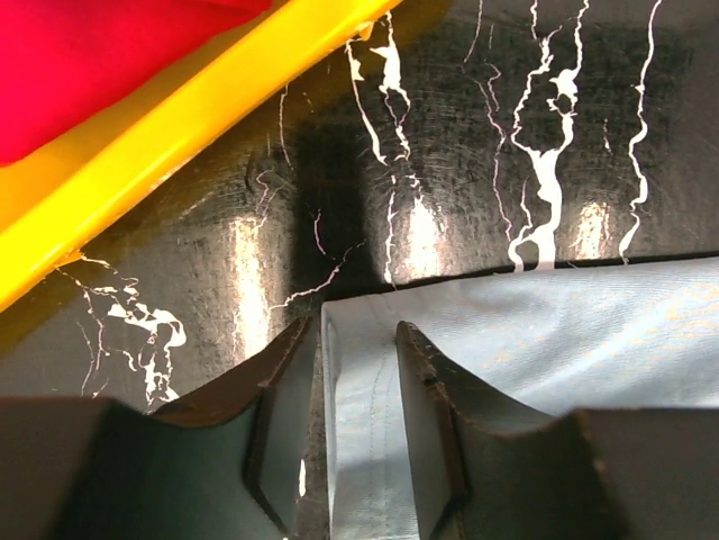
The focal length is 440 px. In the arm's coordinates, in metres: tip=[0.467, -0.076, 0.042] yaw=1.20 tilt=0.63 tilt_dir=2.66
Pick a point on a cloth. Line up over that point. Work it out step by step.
Cloth: at (610, 336)
Going straight down, the gripper lands at: (350, 307)
Error right in the picture: about 0.112 m
Error up in the picture: about -0.014 m
Picture right, in the arm's axes = (cos(yaw), sin(yaw)) = (cos(1.20), sin(1.20)) = (0.362, 0.932)
Picture up, in the arm's axes = (-sin(yaw), cos(yaw)) = (-0.932, 0.362)
Move = error right * picture right + error up * picture up = 0.112 * (0.362, 0.932) + (-0.014) * (-0.932, 0.362) = (0.054, 0.099) m
New position = tip + move = (0.467, -0.076) + (0.054, 0.099) = (0.521, 0.023) m
Distance to move = sqrt(0.054^2 + 0.099^2) = 0.113 m
Already lined up (within 0.02 m)? 0.113 >= 0.02, so no
